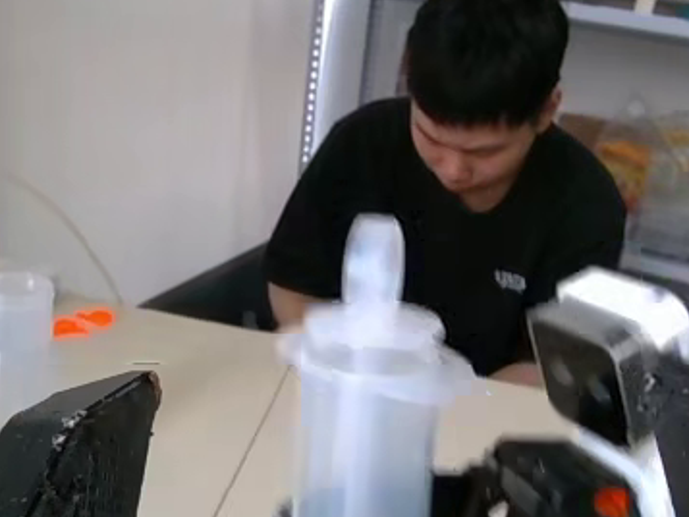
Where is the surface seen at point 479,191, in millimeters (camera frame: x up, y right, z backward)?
(83, 172, -986)

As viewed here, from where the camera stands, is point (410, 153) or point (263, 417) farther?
point (410, 153)

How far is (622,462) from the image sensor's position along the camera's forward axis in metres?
0.241

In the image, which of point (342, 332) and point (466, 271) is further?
point (466, 271)

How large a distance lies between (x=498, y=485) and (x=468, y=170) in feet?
2.265

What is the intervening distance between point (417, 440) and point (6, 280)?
363 millimetres

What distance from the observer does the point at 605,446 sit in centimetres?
24.6

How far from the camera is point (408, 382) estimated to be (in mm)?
214

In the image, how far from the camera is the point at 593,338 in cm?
23.7

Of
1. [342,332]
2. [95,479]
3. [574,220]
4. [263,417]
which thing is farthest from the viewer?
[574,220]

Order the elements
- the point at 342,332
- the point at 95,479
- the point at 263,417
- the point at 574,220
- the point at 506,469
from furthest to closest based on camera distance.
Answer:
the point at 574,220, the point at 263,417, the point at 506,469, the point at 342,332, the point at 95,479

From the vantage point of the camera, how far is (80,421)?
75mm

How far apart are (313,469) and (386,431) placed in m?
0.027

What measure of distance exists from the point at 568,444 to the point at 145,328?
0.582 m

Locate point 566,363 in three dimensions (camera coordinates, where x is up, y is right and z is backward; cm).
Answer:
(-3.5, 7.4, -25.1)

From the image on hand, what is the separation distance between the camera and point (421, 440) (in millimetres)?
219

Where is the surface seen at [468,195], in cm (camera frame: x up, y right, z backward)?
(7.8, 15.9, -99.7)

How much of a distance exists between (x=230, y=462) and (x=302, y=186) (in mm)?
581

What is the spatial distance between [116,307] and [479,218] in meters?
0.479

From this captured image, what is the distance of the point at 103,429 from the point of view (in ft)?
0.260

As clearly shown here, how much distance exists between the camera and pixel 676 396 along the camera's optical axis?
0.307ft

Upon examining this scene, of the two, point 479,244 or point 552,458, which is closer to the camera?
point 552,458

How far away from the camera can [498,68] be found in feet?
2.731
